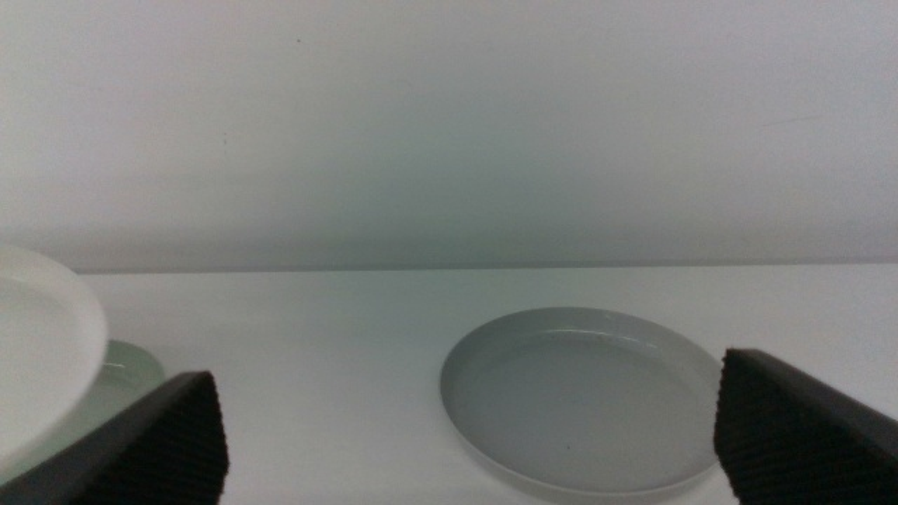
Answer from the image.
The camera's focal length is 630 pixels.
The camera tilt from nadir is 66°.
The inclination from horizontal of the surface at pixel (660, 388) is 1°.
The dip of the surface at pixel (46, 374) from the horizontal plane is 19°.
